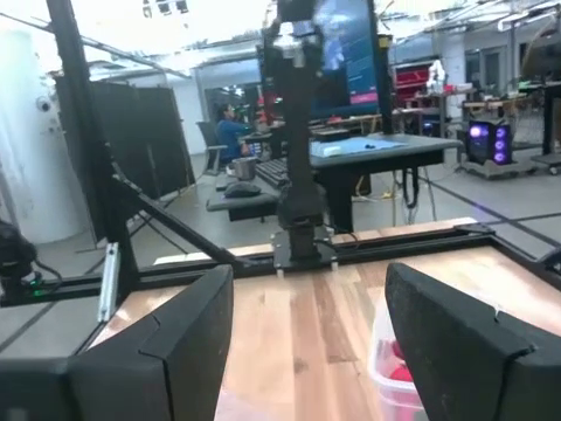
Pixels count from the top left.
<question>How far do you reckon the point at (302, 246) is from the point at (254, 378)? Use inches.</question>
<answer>12.9 inches.</answer>
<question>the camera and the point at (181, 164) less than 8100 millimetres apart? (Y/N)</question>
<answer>Y.</answer>
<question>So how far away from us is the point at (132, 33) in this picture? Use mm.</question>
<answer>4862 millimetres.</answer>
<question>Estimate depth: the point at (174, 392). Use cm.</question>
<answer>6.1 centimetres.</answer>
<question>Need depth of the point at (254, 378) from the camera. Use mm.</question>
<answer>470 millimetres.</answer>
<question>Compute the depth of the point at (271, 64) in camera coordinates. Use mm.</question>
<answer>577 millimetres.</answer>
